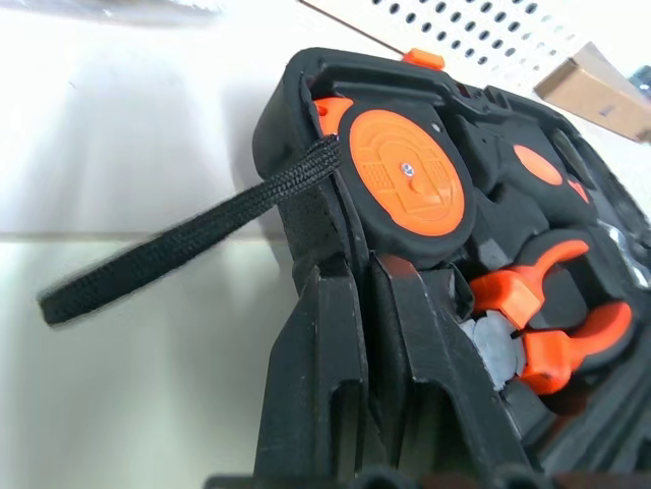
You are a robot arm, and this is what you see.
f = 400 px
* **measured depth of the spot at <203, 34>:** 17.3 cm.
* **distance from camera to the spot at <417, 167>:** 12.3 cm.
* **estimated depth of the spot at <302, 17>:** 23.2 cm.
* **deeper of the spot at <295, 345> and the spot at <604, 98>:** The spot at <604, 98>.
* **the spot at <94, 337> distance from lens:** 8.9 cm.
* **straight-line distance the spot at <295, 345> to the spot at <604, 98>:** 53.2 cm.
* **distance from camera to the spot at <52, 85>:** 12.1 cm.
